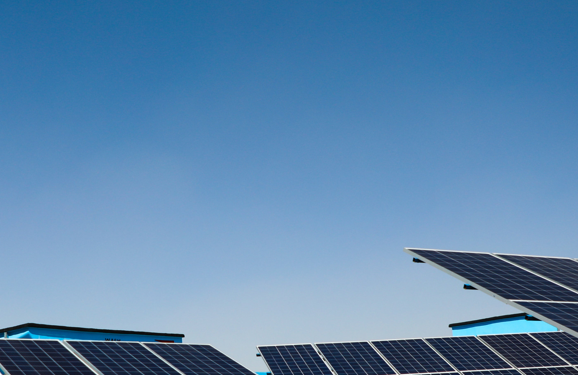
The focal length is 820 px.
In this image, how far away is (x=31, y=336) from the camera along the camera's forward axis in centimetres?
2388

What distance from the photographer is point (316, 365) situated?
20395mm

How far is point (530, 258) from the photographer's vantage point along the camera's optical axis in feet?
53.7

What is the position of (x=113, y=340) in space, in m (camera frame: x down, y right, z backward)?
(3.03, -3.48, -15.76)

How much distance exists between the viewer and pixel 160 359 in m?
13.7

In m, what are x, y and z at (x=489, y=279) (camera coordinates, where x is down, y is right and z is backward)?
(1.51, 3.22, -13.43)

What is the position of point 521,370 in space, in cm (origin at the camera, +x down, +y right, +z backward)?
(456, 571, -2043)

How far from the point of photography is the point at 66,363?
12.5 m

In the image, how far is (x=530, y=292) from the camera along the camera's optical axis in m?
13.0

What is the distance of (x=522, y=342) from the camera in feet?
75.2

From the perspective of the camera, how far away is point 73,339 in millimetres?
16006

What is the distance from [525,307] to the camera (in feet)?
38.8
